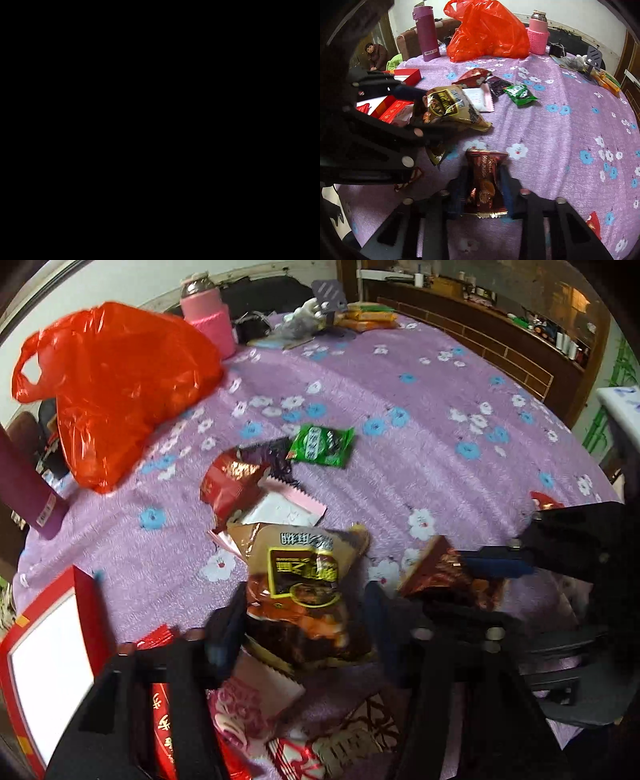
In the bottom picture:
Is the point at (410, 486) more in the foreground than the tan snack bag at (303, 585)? No.
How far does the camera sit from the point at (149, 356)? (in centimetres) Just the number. 19.8
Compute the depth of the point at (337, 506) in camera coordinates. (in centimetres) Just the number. 17.3
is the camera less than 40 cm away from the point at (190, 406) Yes.
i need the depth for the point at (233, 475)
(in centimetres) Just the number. 14.6
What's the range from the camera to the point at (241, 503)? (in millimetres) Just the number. 146
